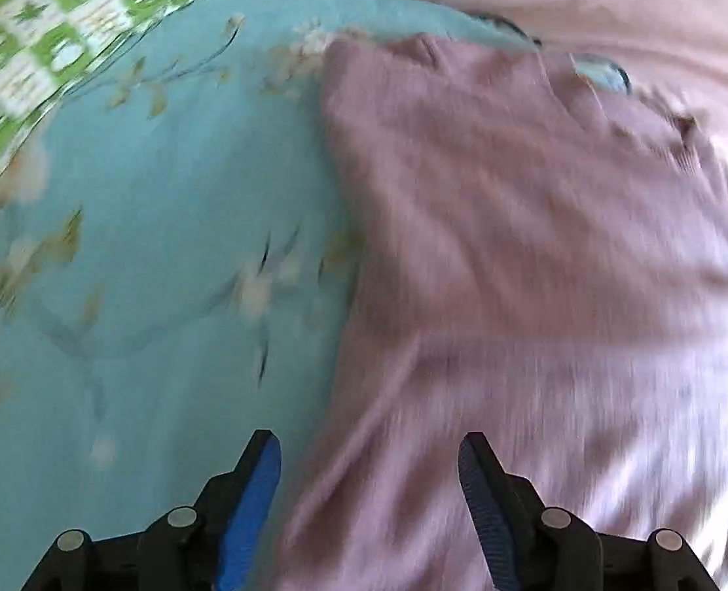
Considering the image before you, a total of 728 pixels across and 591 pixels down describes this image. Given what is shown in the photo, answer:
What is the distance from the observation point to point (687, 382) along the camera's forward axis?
0.168 metres

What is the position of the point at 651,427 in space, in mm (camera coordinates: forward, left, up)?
(154, -142, -62)

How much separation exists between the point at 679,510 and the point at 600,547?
0.159m

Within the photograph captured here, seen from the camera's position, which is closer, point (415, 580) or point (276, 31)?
point (415, 580)

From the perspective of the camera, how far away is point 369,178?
0.193 meters

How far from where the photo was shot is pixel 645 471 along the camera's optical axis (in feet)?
0.479

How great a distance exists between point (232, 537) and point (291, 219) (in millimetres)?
166

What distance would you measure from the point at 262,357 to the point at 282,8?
0.261 m

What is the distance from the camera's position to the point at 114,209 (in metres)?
0.188

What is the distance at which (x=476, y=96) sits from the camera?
0.744 feet

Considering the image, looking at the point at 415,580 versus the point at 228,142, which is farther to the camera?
the point at 228,142

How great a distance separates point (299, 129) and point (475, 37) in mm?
159

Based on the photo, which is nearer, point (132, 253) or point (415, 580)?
point (415, 580)

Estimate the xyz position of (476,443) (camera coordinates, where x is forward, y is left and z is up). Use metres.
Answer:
(0.098, -0.030, -0.039)

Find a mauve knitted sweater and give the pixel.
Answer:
[541,301]

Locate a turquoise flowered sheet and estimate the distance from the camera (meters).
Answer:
[115, 262], 0.180 meters

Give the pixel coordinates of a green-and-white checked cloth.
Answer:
[17, 46]

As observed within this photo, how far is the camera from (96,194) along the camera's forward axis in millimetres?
189

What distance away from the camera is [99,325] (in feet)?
0.556

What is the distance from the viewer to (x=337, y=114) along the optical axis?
0.205 m
